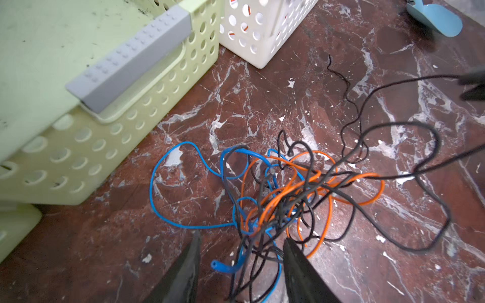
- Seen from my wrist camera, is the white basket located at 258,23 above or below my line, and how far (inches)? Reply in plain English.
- Roughly 4.6 inches up.
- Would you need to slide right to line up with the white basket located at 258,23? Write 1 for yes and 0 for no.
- 1
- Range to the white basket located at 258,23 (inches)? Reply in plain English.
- Roughly 6.4 inches.
